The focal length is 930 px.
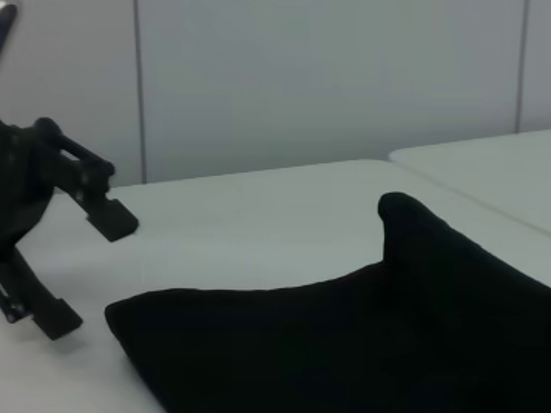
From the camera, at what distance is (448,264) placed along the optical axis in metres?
0.50

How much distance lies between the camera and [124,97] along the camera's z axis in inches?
32.04

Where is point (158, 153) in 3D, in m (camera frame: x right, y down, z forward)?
(-0.105, -0.048, 0.839)

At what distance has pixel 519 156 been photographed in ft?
2.85

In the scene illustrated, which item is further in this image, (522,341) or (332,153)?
(332,153)

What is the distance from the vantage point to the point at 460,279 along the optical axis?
19.39 inches

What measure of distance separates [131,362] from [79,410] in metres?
0.04

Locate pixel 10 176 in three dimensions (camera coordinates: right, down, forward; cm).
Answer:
(-12.5, -1.4, 44.5)

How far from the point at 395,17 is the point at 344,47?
5.8 centimetres

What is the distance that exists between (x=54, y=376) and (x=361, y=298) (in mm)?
173

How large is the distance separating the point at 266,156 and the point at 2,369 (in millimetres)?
435

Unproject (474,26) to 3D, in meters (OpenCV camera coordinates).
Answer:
(0.196, -0.177, 0.911)

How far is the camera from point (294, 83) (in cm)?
86.4

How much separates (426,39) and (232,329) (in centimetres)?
48.9

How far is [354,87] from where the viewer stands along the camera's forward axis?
0.89 m

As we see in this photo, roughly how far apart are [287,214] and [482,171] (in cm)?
20.7

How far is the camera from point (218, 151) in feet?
2.82

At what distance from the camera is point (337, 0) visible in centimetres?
85.4

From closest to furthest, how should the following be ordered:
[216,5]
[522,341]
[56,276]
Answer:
[522,341] → [56,276] → [216,5]

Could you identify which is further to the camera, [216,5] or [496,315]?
[216,5]

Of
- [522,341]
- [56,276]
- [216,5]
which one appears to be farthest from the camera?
[216,5]

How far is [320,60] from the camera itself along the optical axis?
0.87 m
